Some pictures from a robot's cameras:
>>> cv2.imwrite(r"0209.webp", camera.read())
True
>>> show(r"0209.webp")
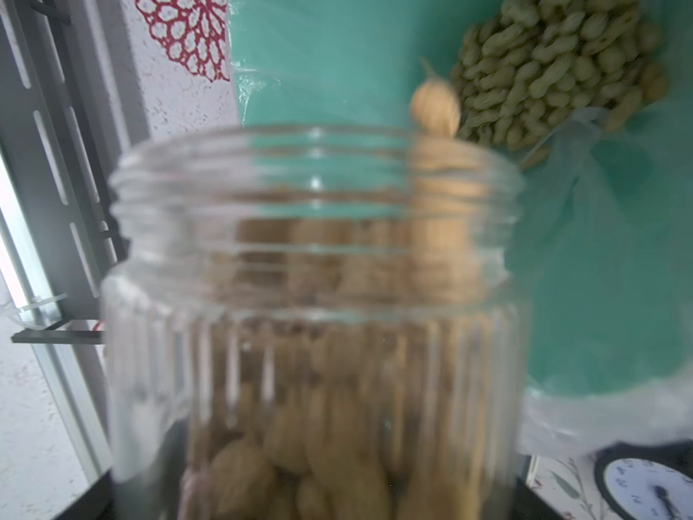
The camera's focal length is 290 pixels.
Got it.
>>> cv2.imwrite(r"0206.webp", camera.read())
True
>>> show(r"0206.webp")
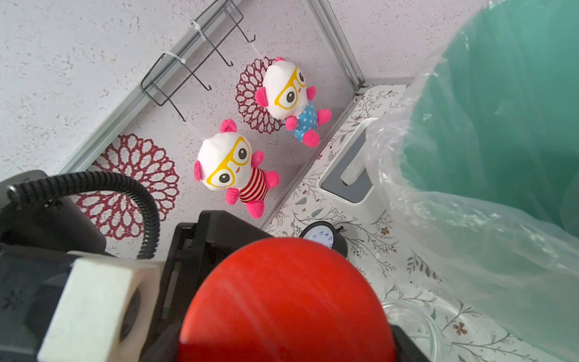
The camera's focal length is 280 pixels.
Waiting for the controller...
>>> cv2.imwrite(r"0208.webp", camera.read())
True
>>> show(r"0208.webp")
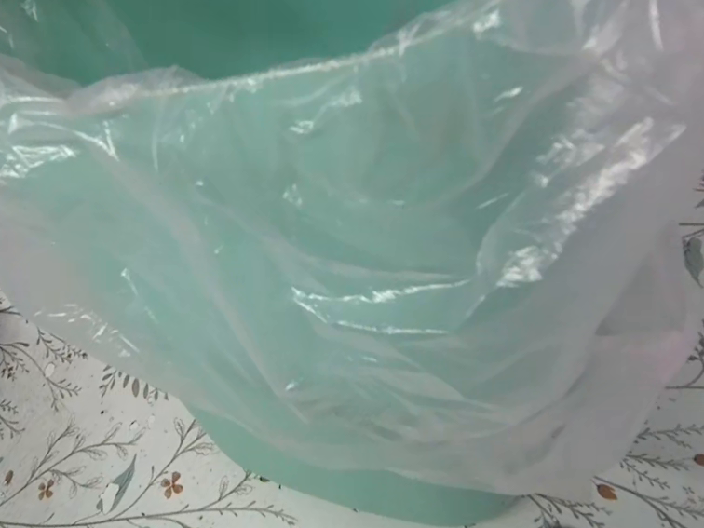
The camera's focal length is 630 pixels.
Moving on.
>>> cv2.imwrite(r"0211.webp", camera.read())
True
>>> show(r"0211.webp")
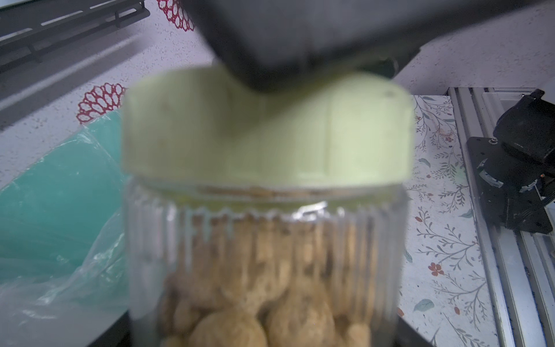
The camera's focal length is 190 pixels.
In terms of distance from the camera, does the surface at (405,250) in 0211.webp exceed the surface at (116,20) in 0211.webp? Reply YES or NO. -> NO.
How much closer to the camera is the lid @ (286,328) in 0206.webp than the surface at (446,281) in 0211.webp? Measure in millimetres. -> 214 millimetres.
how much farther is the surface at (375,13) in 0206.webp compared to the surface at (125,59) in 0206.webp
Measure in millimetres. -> Around 116 millimetres.
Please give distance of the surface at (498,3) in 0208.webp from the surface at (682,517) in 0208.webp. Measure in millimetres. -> Around 268 millimetres.
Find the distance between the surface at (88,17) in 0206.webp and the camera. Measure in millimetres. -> Around 475 millimetres.
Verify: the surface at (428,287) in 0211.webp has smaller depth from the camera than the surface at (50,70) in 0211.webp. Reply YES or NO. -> YES.
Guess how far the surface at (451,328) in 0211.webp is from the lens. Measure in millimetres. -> Around 252 millimetres.
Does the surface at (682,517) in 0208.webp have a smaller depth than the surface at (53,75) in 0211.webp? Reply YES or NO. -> YES.
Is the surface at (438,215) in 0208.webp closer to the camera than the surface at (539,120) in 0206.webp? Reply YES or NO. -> YES.
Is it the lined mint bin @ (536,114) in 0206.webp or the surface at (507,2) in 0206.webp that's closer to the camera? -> The surface at (507,2) in 0206.webp.
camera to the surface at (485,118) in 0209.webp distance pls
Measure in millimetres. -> Around 214 millimetres.
